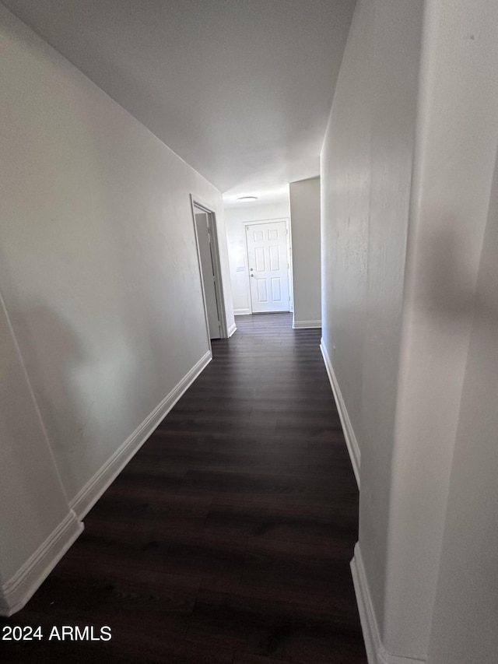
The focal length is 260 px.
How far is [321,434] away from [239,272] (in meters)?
4.97

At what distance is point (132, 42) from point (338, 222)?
1607mm

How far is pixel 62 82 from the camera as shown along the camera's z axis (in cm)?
140

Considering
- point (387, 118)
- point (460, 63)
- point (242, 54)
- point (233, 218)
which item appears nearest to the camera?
point (460, 63)

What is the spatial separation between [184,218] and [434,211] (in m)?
2.88

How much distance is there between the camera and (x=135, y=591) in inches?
41.6

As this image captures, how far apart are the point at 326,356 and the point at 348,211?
6.21 ft

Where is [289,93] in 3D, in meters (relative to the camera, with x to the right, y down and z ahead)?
(0.29, -1.71, 1.88)

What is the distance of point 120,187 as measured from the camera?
6.04ft

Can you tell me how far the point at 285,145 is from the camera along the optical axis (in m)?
2.75

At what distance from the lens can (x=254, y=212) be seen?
5926 millimetres

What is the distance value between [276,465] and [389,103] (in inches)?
68.3

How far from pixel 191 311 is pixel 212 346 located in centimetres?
127

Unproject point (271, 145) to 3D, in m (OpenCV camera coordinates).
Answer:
(0.23, -1.93, 2.71)

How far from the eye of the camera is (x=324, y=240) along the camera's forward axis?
3104 millimetres

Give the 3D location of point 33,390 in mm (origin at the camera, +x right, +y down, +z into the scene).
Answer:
(-978, 264, 1187)

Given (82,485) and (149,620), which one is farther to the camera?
(82,485)

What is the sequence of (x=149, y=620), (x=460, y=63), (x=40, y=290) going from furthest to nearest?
(x=40, y=290), (x=149, y=620), (x=460, y=63)

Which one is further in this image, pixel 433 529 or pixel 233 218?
pixel 233 218

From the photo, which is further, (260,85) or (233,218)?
(233,218)

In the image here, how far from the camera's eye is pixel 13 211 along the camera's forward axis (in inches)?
44.5

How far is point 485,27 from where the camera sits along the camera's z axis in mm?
409

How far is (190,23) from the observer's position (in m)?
1.26
